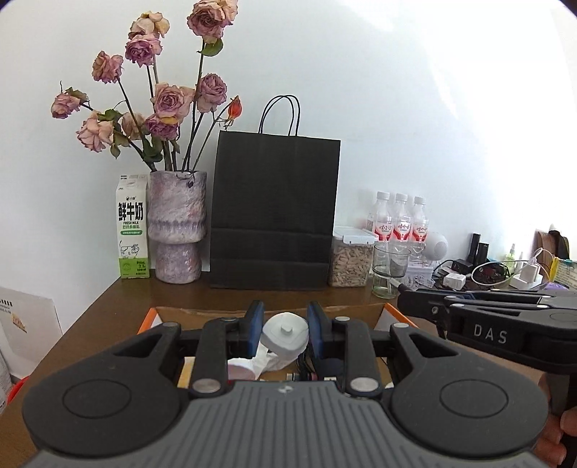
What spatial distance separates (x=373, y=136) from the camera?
633mm

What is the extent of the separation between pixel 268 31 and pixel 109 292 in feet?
2.333

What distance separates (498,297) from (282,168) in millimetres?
454

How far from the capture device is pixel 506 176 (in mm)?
726

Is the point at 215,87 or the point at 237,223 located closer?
the point at 215,87

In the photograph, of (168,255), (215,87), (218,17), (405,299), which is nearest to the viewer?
(405,299)

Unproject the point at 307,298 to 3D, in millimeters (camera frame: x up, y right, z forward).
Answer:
(-118, 43, 541)

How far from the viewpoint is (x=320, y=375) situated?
262mm

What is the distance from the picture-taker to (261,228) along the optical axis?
543mm

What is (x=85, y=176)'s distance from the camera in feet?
1.806

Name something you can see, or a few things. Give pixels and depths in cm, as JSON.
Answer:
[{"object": "black paper bag", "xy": [274, 212], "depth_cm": 54.0}, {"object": "white cap", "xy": [285, 332], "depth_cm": 13.0}, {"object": "milk carton", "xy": [132, 226], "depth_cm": 51.4}]

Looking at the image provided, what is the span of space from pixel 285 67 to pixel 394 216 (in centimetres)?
46.7

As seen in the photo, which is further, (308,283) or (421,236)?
(421,236)

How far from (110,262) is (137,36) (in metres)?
0.558

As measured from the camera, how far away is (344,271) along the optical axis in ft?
1.950

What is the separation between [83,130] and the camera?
332 mm

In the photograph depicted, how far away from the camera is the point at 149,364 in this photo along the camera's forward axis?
0.208 feet

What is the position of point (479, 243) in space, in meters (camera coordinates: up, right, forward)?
(-0.010, 0.636, 0.722)
